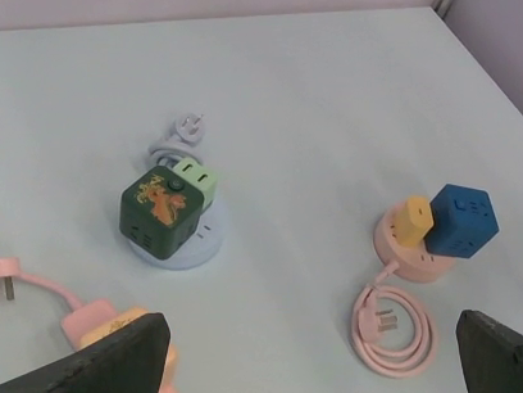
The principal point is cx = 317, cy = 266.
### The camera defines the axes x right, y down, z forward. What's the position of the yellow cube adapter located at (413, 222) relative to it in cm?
[10.6, -4.7, 55.2]

